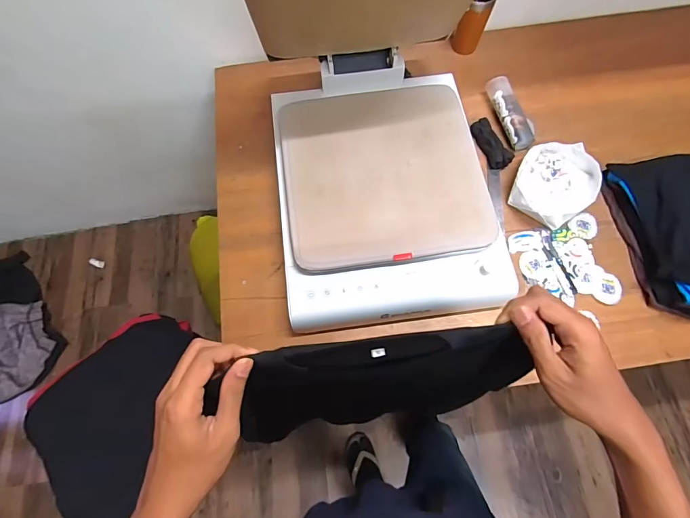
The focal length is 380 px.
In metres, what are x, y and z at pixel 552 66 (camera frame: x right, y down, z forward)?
(0.533, -0.493, 0.975)

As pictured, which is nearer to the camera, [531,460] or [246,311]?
[246,311]

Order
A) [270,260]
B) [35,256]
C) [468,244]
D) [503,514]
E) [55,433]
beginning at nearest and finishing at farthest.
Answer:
[468,244], [270,260], [55,433], [503,514], [35,256]

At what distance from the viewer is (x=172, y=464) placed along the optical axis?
30.3cm

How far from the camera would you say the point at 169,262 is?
1.673 metres

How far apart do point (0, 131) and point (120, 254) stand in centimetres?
64.0

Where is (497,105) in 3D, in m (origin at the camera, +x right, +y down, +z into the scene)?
(0.359, -0.362, 0.895)

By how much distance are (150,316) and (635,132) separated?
52.10 inches

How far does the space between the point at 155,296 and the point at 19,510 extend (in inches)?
32.99

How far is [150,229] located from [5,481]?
1058 mm

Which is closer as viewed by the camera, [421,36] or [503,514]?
[421,36]

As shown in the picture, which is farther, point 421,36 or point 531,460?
point 531,460

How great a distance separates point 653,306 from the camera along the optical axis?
2.409 feet

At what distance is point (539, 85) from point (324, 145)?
1.915ft

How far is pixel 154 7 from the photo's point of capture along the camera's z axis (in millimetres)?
1682

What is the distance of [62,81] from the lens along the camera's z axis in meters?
1.560

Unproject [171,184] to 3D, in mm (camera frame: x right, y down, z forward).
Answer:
(-897, -383, 1959)

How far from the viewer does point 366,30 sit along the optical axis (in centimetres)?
79.3

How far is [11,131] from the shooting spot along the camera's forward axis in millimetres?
1533

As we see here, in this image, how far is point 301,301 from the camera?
0.694m

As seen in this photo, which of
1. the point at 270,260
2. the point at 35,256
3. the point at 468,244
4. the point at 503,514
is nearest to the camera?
the point at 468,244

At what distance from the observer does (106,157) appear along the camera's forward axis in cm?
173.6

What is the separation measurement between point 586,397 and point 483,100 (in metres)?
0.815
